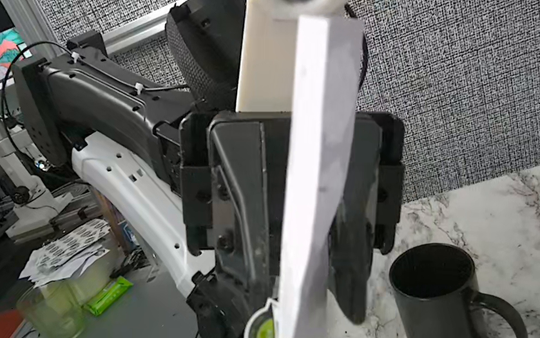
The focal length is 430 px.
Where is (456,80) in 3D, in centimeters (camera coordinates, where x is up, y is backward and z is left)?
(13.9, -72.8, -31.4)

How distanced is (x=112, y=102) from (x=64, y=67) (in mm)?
79

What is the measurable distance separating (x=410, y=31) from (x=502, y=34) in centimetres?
14.4

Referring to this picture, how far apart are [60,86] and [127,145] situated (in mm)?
93

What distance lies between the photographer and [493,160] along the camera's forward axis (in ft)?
2.546

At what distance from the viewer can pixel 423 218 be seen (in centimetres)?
69.5

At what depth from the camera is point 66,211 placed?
137.4 centimetres

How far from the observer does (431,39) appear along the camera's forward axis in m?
0.708

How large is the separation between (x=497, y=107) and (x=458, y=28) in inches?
5.79

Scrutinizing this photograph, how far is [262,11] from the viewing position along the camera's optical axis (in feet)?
0.523

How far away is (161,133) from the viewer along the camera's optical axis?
366mm

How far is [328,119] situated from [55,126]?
43.9cm

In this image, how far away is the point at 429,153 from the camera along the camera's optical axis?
785 millimetres

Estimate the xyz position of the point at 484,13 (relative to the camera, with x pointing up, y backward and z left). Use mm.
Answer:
(227, -682, -338)

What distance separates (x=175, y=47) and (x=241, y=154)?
4.18 inches

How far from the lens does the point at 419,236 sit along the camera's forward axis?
66.0cm

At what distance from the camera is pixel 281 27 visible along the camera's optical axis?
16.1 cm

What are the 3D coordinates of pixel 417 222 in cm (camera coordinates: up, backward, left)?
(-8.1, -69.3, -23.9)
